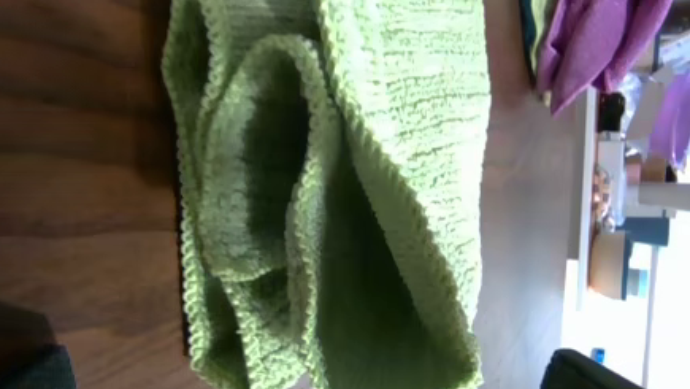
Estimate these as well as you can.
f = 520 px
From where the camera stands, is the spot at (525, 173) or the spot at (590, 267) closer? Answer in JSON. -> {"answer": "spot at (525, 173)"}
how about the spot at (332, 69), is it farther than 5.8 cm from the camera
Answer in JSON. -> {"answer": true}
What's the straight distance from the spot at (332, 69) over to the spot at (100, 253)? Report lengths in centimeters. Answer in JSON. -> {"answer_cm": 5.9}
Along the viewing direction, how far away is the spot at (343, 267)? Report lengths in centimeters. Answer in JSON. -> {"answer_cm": 11.3}
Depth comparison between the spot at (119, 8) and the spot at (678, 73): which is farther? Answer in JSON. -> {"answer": "spot at (678, 73)"}
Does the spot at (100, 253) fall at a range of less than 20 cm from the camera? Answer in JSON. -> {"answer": true}
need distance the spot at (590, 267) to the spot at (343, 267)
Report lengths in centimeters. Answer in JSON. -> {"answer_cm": 131.4}
